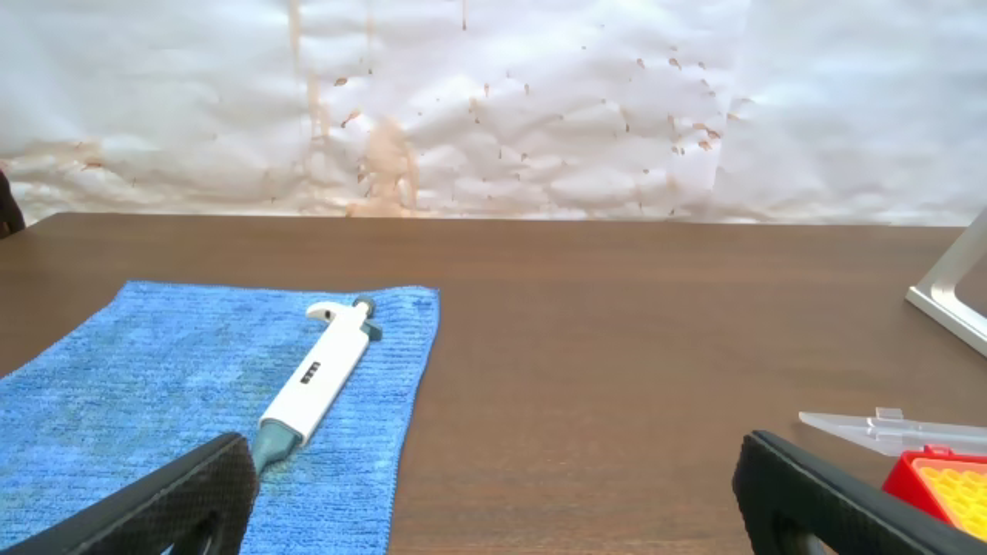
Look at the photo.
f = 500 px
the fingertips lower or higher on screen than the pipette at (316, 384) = Lower
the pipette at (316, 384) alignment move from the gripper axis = Left by 12 cm; down by 13 cm
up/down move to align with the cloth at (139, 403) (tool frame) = Down by 15 cm
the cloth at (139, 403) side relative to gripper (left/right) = Left
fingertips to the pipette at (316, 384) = 26 cm
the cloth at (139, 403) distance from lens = 34 cm
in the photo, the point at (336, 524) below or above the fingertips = Below
